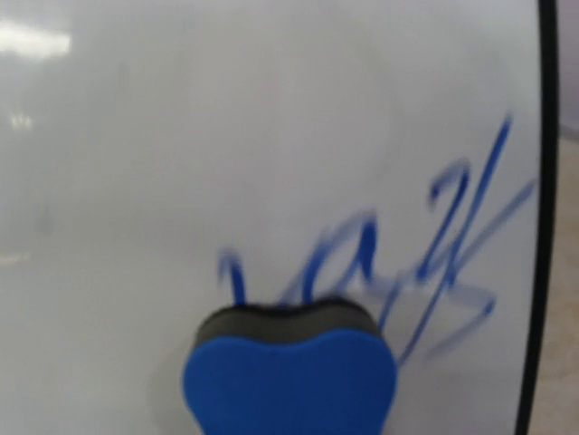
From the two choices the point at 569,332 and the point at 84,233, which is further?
the point at 569,332

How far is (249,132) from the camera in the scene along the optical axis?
8.4 cm

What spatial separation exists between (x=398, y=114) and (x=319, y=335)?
44mm

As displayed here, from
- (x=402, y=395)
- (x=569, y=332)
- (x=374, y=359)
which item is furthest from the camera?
(x=569, y=332)

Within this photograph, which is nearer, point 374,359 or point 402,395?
point 374,359

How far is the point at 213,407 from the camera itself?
0.256 ft

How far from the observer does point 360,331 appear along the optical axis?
0.256 feet

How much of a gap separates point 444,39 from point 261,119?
0.040 meters

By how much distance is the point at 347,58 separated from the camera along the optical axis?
0.083 metres

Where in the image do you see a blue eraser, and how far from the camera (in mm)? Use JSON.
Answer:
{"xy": [289, 380], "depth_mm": 77}

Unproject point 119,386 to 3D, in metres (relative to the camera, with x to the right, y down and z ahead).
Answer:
(-0.036, 0.037, 0.094)

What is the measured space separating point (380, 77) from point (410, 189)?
0.023 meters

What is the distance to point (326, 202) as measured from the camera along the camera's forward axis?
9.0 cm

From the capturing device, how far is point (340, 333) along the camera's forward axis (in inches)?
3.03

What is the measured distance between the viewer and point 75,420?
96 mm

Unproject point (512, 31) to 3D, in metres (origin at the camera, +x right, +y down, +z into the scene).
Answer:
(0.047, -0.039, 0.087)

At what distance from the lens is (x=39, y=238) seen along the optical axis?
83 millimetres
